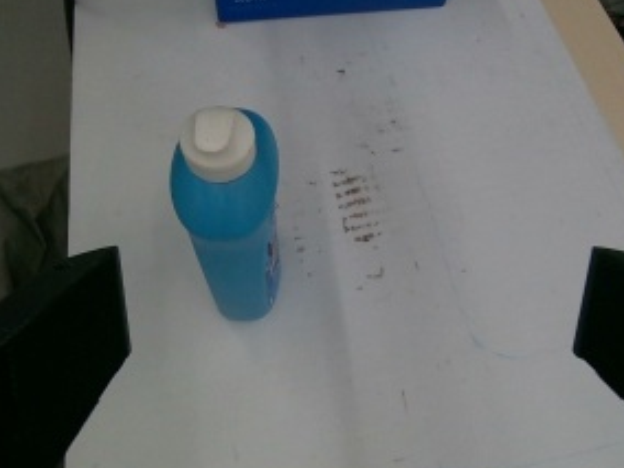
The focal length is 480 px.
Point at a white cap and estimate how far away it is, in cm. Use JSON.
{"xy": [218, 132], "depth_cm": 19.9}
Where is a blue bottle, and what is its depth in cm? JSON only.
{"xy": [225, 161], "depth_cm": 20.5}
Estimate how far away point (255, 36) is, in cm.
48.5
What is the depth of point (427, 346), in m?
0.364
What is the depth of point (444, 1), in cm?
51.2
